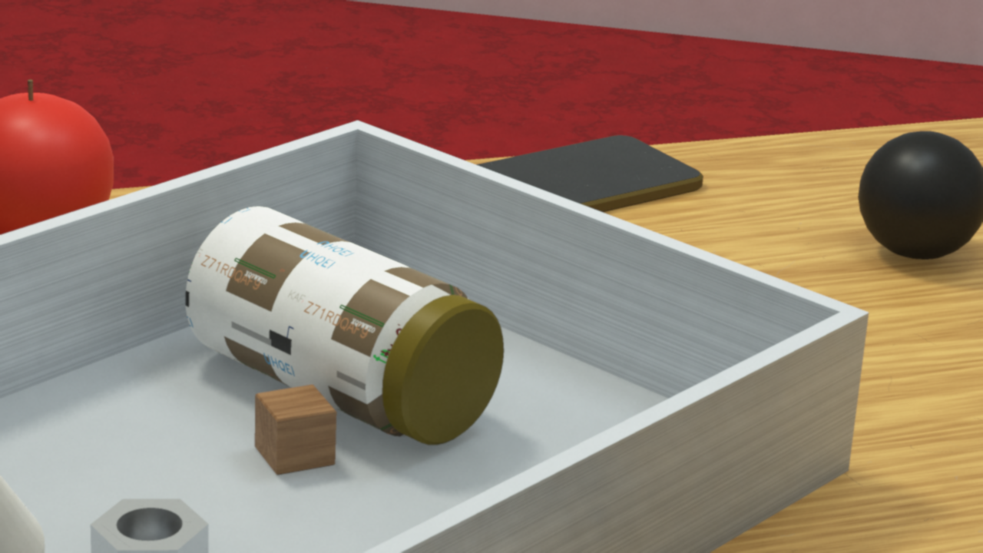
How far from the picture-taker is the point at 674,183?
1277 mm

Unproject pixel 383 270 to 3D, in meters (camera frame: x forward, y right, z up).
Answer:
(0.993, -0.046, 0.002)

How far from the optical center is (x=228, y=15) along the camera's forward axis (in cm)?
458.2

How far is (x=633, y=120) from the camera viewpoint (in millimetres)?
4150

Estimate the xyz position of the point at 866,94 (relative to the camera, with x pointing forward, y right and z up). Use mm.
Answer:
(4343, 699, 338)

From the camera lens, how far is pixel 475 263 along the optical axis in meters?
1.11

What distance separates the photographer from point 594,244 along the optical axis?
105.4 cm

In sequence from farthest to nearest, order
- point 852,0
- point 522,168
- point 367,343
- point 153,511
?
1. point 852,0
2. point 522,168
3. point 367,343
4. point 153,511

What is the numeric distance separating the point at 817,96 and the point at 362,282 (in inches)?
134.47

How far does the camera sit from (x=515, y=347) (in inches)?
42.88

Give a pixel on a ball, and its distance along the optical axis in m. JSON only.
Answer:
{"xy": [922, 195], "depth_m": 1.176}

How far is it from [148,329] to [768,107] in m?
3.27

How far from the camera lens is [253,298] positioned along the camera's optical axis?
39.70 inches

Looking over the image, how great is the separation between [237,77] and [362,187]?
3146 millimetres

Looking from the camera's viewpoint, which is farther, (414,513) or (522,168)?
(522,168)

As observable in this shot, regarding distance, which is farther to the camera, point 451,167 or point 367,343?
point 451,167

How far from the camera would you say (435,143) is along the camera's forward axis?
4.00 meters

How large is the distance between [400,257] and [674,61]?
3.37 m
